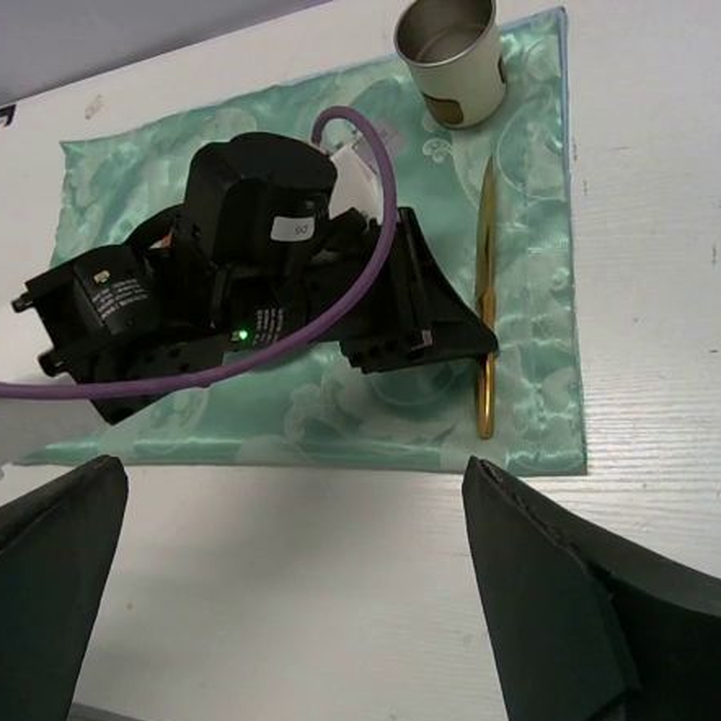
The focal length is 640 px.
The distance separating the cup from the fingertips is 43.1 cm.
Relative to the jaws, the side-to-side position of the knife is 13.1 cm to the right.
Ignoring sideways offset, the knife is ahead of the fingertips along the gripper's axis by 32.3 cm.
